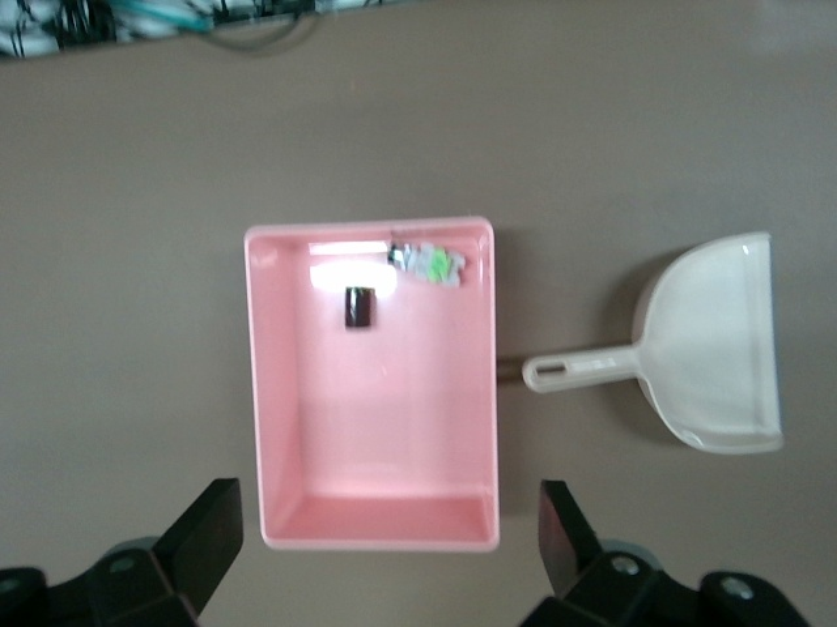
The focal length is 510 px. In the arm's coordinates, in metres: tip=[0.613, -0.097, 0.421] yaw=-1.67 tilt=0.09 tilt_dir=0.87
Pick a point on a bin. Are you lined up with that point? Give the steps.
Bin: at (392, 431)
Spot straight below the gripper: (442, 359)
Error right in the picture ≈ -0.060 m
Error up in the picture ≈ -0.085 m
Picture right, in the arm's axes = (cos(yaw), sin(yaw)) = (cos(-1.67), sin(-1.67)) = (-0.099, -0.995)
Picture up, in the arm's axes = (-sin(yaw), cos(yaw)) = (0.995, -0.099)
Move = error right * picture right + error up * picture up = -0.060 * (-0.099, -0.995) + (-0.085) * (0.995, -0.099) = (-0.079, 0.068) m
New position = tip + move = (0.613, -0.097) + (-0.079, 0.068) = (0.534, -0.029) m
Distance to move = sqrt((-0.079)^2 + 0.068^2) = 0.104 m
Lined up (within 0.02 m)? 0.104 >= 0.02, so no
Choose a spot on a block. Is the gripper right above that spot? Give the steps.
Block: at (360, 308)
Spot straight below the gripper: (442, 359)
Error right in the picture ≈ -0.091 m
Error up in the picture ≈ 0.060 m
Picture right, in the arm's axes = (cos(yaw), sin(yaw)) = (cos(-1.67), sin(-1.67)) = (-0.099, -0.995)
Picture up, in the arm's axes = (-sin(yaw), cos(yaw)) = (0.995, -0.099)
Move = error right * picture right + error up * picture up = -0.091 * (-0.099, -0.995) + 0.060 * (0.995, -0.099) = (0.069, 0.085) m
New position = tip + move = (0.613, -0.097) + (0.069, 0.085) = (0.682, -0.012) m
Distance to move = sqrt(0.069^2 + 0.085^2) = 0.109 m
Lined up (within 0.02 m)? 0.109 >= 0.02, so no
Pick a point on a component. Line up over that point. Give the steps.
Component: at (429, 261)
Spot straight below the gripper: (442, 359)
Error right in the picture ≈ -0.011 m
Error up in the picture ≈ 0.111 m
Picture right, in the arm's axes = (cos(yaw), sin(yaw)) = (cos(-1.67), sin(-1.67)) = (-0.099, -0.995)
Picture up, in the arm's axes = (-sin(yaw), cos(yaw)) = (0.995, -0.099)
Move = error right * picture right + error up * picture up = -0.011 * (-0.099, -0.995) + 0.111 * (0.995, -0.099) = (0.112, 0.000) m
New position = tip + move = (0.613, -0.097) + (0.112, 0.000) = (0.725, -0.097) m
Distance to move = sqrt(0.112^2 + 0.000^2) = 0.112 m
Lined up to begin with (within 0.02 m)? 0.112 >= 0.02, so no
